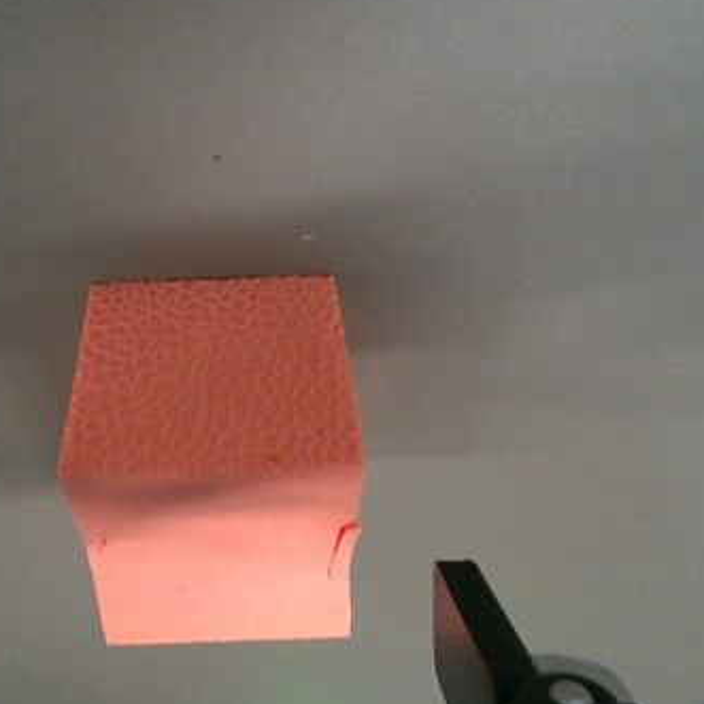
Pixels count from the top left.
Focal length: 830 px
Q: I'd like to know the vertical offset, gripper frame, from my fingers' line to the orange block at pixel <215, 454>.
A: up by 0.9 inches
